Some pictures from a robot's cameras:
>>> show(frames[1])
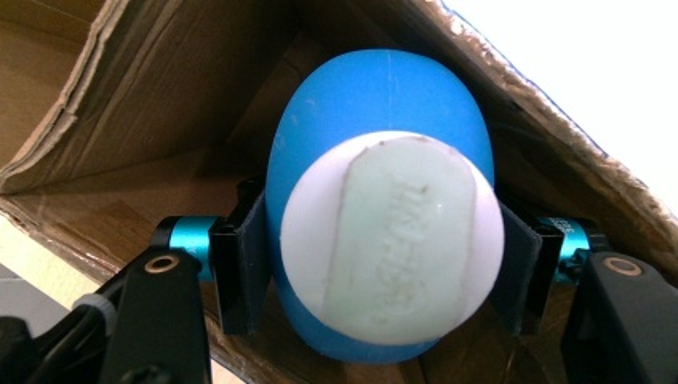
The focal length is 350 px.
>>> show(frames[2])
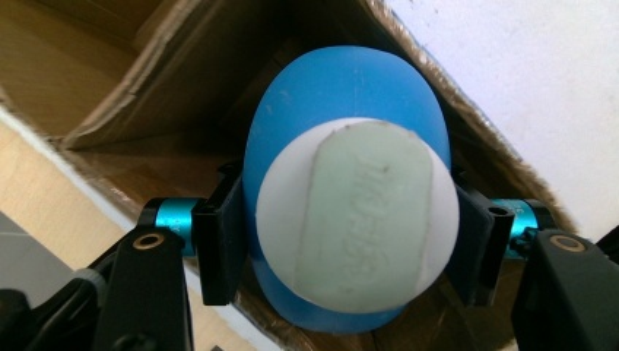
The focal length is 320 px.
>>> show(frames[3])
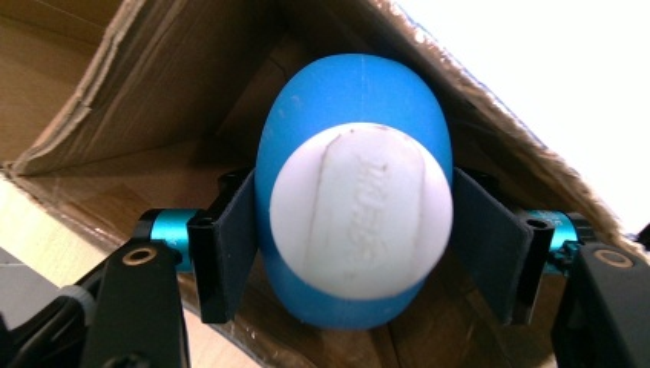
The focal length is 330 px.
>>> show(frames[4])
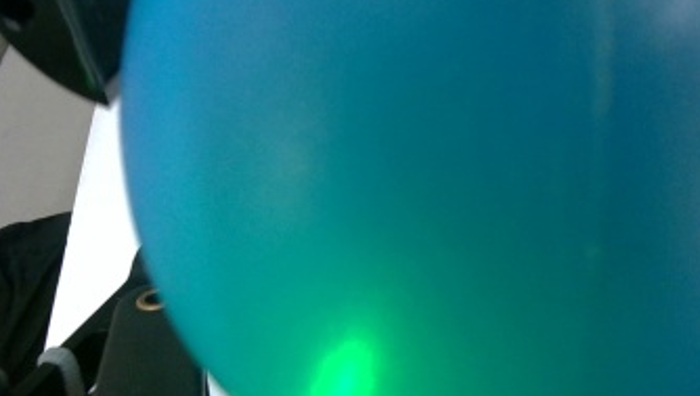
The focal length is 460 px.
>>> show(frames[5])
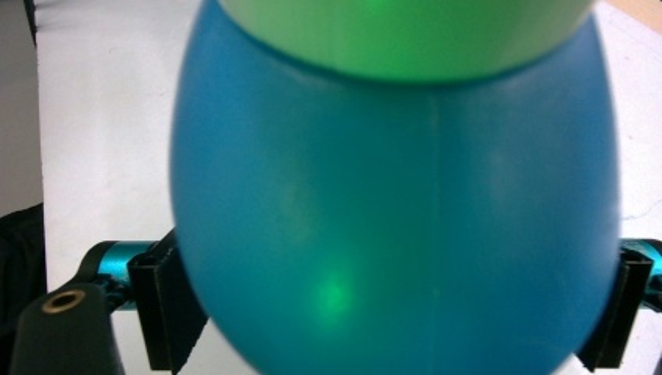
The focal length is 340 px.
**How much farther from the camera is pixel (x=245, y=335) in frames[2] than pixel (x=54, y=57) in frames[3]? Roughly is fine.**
0.13 metres

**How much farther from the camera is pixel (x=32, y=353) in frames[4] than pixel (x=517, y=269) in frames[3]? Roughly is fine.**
0.25 metres

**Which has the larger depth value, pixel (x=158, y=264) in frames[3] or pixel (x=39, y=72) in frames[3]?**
pixel (x=39, y=72) in frames[3]

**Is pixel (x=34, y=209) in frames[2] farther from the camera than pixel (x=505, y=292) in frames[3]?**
yes

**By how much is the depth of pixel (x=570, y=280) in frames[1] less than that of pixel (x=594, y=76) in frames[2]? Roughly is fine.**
0.16 metres

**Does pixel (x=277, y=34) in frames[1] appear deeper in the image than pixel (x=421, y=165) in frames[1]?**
yes

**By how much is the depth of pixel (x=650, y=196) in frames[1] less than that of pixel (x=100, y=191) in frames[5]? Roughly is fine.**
0.15 metres

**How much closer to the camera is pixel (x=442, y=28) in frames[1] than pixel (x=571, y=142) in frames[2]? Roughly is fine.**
0.18 metres

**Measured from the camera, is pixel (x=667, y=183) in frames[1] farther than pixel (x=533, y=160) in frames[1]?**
yes

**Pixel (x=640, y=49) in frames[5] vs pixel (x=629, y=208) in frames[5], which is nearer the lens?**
pixel (x=629, y=208) in frames[5]

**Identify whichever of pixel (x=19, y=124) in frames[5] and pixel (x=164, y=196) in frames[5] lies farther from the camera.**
pixel (x=19, y=124) in frames[5]

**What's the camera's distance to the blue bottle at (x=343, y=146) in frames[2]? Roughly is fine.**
0.06 metres

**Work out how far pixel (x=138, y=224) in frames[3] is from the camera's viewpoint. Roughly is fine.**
0.08 metres

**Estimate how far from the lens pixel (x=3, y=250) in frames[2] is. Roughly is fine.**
0.61 metres

